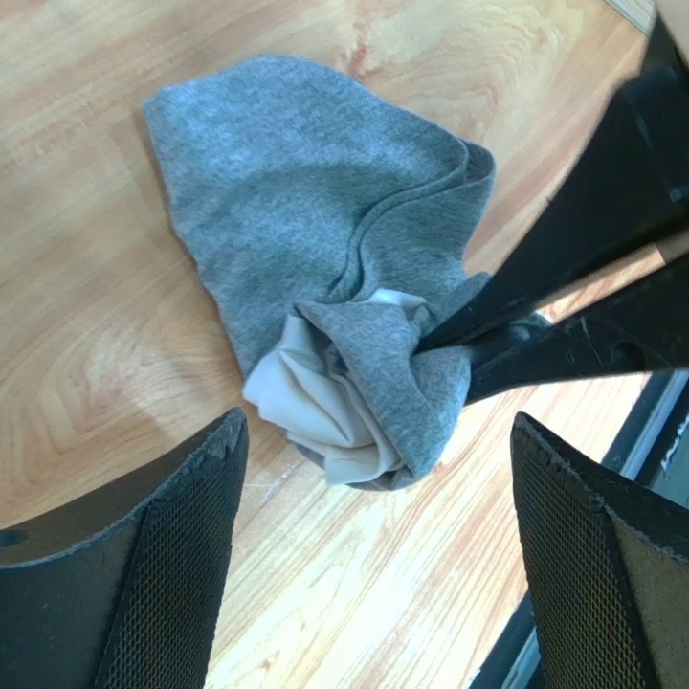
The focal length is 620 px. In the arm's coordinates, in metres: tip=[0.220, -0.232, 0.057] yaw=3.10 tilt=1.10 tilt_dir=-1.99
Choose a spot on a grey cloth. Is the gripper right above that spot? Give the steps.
Grey cloth: at (327, 189)
Spot straight below the gripper: (354, 428)
Error right in the picture ~ 0.005 m, ignoring height (the point only appears left of the landing spot because of the viewpoint)
Error up in the picture ~ 0.071 m
Picture right, in the arm's axes = (cos(yaw), sin(yaw)) = (cos(3.10), sin(3.10)) = (-0.999, 0.042)
Picture up, in the arm's axes = (-sin(yaw), cos(yaw)) = (-0.042, -0.999)
Move = error right * picture right + error up * picture up = 0.005 * (-0.999, 0.042) + 0.071 * (-0.042, -0.999) = (-0.008, -0.071) m
Target = tip + move = (0.220, -0.232) + (-0.008, -0.071) = (0.212, -0.303) m
Distance to move = sqrt((-0.008)**2 + (-0.071)**2) = 0.071 m
Lined up (within 0.02 m)? 0.071 >= 0.02, so no
